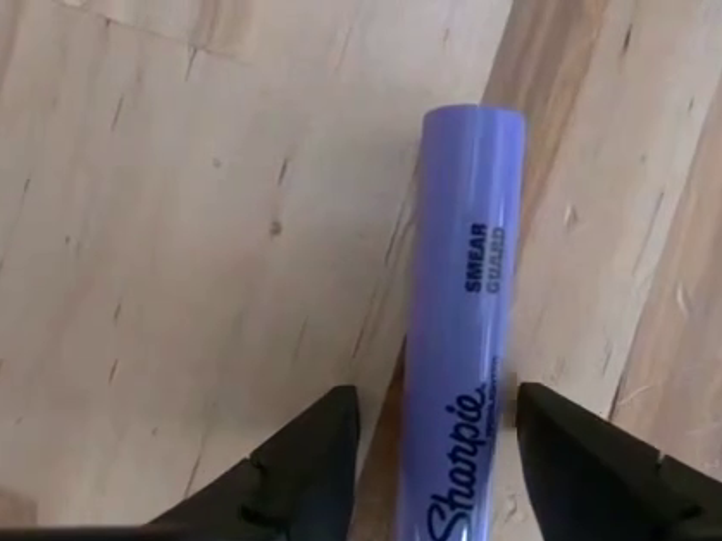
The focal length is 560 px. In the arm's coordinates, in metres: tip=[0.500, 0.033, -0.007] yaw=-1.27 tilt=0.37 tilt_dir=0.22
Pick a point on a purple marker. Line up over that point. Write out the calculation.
Purple marker: pixel (473, 143)
Going straight down, the gripper lands at: (443, 405)
Gap right in the picture ≈ 0.001 m
Gap up in the picture ≈ 0.044 m
Picture right, in the arm's axes = (cos(yaw), sin(yaw)) = (cos(-1.27), sin(-1.27)) = (0.296, -0.955)
Picture up, in the arm's axes = (-sin(yaw), cos(yaw)) = (0.955, 0.296)
Move = gap right · picture right + gap up · picture up = 0.001 · (0.296, -0.955) + 0.044 · (0.955, 0.296) = (0.042, 0.012) m
Goal = tip + move = (0.500, 0.033) + (0.042, 0.012) = (0.542, 0.045) m
Distance to move = √(0.042² + 0.012²) = 0.044 m
Lined up before moving (within 0.02 m)? 0.044 ≥ 0.02, so no
